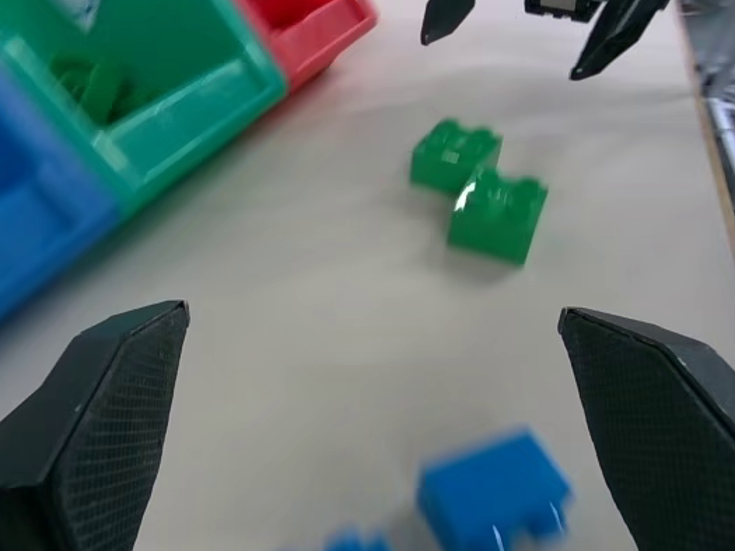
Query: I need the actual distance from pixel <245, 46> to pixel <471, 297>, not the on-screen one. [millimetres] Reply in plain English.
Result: The segment joining pixel <245, 46> and pixel <471, 297> has a length of 158 mm.
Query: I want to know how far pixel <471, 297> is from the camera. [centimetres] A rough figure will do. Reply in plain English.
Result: The estimated depth of pixel <471, 297> from the camera is 20 cm.
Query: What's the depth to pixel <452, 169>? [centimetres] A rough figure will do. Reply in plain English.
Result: The estimated depth of pixel <452, 169> from the camera is 25 cm.
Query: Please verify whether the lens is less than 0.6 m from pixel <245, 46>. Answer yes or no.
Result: yes
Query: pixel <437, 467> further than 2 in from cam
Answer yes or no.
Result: yes
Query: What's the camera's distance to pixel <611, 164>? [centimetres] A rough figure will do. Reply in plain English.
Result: Relative to the camera, pixel <611, 164> sits at a depth of 28 cm.
